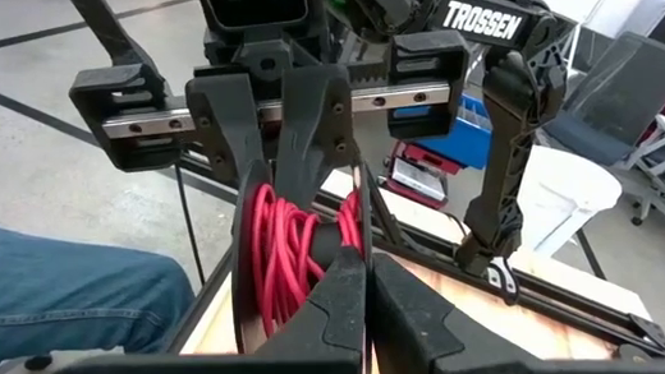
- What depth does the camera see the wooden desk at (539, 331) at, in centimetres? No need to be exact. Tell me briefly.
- The wooden desk at (539, 331) has a depth from the camera of 67 cm.
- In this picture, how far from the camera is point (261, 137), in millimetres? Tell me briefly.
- Point (261, 137) has a depth from the camera of 176 mm.
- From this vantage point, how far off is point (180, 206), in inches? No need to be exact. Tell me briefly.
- Measured from the camera, point (180, 206) is 67 in away.
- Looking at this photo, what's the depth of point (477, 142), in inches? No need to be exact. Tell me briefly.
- The distance between the lens and point (477, 142) is 78 in.
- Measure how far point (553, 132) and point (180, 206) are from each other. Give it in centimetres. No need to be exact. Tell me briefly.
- distance from point (553, 132) to point (180, 206) is roughly 219 cm
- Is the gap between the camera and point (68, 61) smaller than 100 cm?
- no
